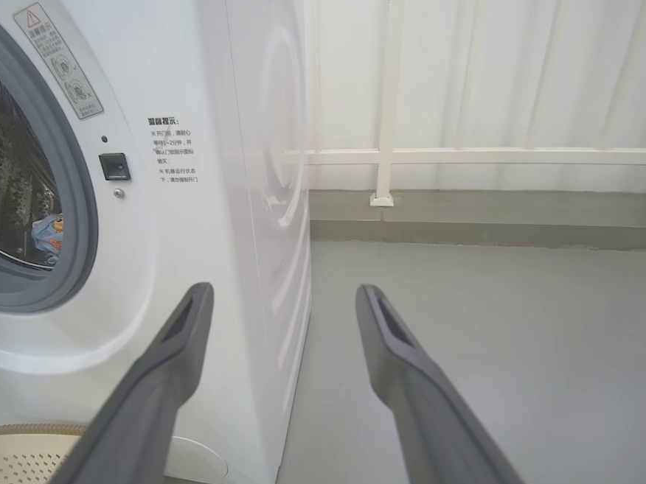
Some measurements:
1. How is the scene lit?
bright, even light
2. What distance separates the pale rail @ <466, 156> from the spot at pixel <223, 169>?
1058 mm
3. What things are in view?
washing machine, gripper fingers, railing, grey floor, beige perforated item
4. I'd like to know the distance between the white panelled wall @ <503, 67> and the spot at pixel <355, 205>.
562 mm
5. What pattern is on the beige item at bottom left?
rows of small holes
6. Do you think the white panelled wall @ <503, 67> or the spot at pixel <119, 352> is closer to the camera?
The spot at pixel <119, 352>
